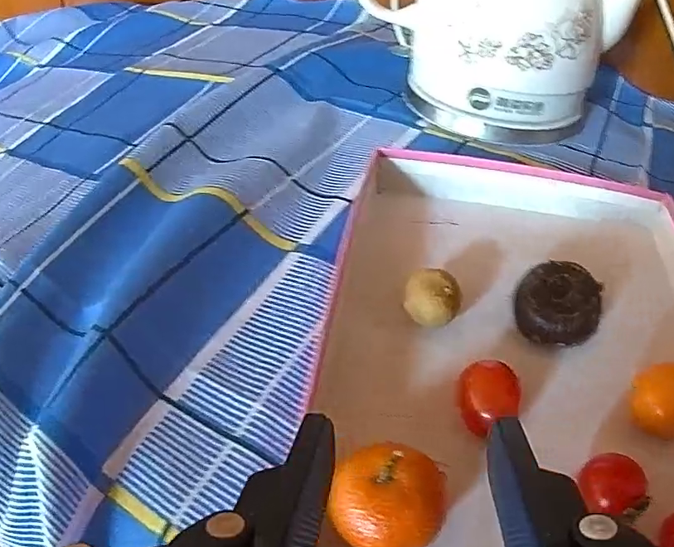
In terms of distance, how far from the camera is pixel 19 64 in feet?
1.747

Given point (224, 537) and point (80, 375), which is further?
point (80, 375)

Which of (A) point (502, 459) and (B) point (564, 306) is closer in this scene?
(A) point (502, 459)

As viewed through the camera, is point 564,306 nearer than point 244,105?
Yes

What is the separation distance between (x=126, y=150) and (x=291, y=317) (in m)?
0.221

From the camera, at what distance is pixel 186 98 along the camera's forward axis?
0.418 metres

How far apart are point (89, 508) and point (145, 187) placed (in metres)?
0.201

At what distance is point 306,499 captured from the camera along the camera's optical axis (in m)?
0.091

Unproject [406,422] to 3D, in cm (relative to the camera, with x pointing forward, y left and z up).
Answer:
(19.8, -2.7, -6.0)

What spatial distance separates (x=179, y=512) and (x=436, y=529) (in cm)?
9.5

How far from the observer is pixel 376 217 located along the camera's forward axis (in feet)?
0.938

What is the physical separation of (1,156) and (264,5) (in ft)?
1.268

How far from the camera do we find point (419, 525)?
0.141m

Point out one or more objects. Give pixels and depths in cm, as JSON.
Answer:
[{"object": "blue plaid cloth", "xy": [80, 215], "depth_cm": 27.7}, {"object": "pink-rimmed tray", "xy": [633, 284], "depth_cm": 25.0}]

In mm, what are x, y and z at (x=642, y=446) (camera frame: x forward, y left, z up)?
(181, -130, -75)

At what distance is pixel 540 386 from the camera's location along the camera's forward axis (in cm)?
20.7

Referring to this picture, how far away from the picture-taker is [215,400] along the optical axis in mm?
209

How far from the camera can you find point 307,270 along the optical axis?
10.33 inches
